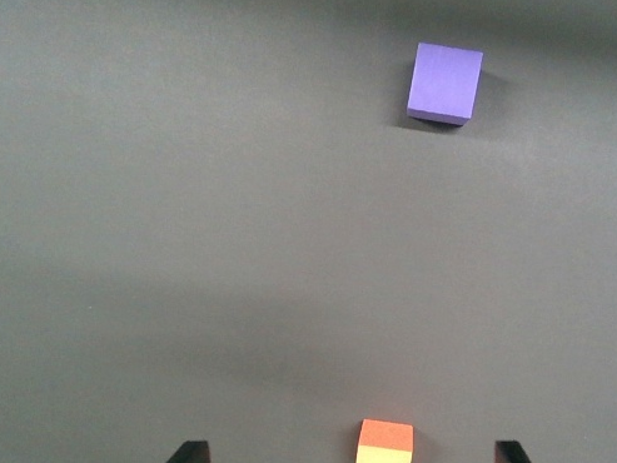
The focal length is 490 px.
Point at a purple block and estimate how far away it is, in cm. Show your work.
Position in the image: (447, 83)
Edges: (412, 79), (477, 90)
Span in the image = sqrt((477 - 412)**2 + (90 - 79)**2) = 66 px
Physical span ~ 6.4 cm
Distance from the camera = focal length * physical span / span in the image = 490 * 6.4 / 66 = 47.5 cm
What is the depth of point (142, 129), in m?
0.54
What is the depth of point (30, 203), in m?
0.56
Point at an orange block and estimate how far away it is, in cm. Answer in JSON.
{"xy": [386, 462], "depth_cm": 53.9}
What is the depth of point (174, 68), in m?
0.52
